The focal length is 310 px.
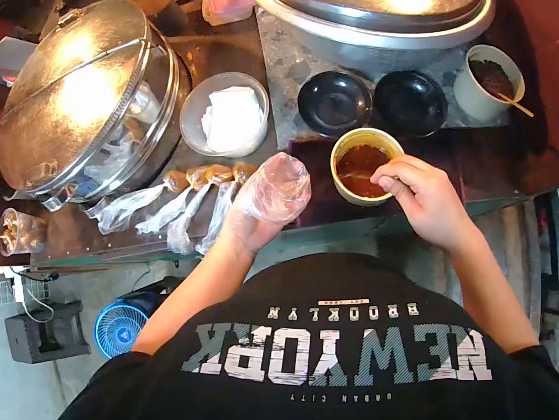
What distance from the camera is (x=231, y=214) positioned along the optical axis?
417 millimetres

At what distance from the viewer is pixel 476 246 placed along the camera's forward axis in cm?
28.7

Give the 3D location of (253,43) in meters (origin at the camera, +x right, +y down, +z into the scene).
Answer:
(-0.047, -0.337, 0.559)

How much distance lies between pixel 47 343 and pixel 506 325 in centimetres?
204.7

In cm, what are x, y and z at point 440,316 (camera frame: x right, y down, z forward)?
(12.4, 7.6, 20.4)

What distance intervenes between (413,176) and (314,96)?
244 mm

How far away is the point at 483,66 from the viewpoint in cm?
40.6

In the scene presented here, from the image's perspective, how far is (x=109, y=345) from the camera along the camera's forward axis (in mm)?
807

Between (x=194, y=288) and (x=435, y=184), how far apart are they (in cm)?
31.9

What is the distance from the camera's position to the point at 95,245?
56.9 centimetres

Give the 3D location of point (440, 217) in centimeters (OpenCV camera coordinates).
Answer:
(16.6, 0.3, 29.1)

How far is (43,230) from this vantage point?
0.592 meters

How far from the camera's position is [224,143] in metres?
0.521

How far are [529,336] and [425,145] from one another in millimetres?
340

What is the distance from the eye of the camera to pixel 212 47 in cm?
58.3

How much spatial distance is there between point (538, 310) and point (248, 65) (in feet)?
3.090

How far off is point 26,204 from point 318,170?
0.672m

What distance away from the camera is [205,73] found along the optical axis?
583 millimetres
